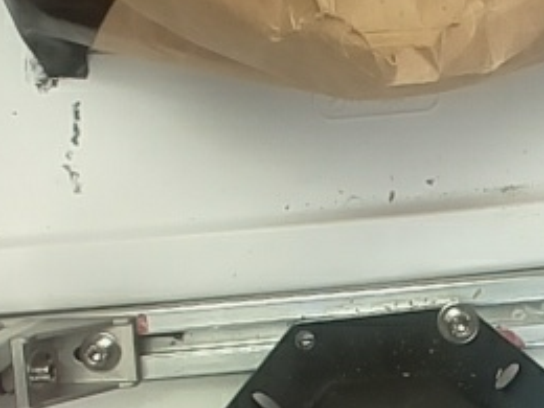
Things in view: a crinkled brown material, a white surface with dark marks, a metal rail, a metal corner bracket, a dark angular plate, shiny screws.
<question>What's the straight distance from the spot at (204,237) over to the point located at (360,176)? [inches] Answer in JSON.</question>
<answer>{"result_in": 2.6}</answer>
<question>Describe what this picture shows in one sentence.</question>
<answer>A crinkled brown material lies at the top of a white surface with dark marks, above a metal rail with a bracket on the left and a dark angular plate with screws on the right.</answer>
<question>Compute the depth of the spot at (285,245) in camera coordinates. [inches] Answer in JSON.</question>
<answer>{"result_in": 10.8}</answer>
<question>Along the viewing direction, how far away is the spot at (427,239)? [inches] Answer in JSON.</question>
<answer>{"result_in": 10.7}</answer>
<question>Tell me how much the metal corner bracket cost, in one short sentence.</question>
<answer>The photo can't show what the bracket cost.</answer>
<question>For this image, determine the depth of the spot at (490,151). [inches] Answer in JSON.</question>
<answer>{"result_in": 10.6}</answer>
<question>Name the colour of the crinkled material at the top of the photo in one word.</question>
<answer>Brown</answer>
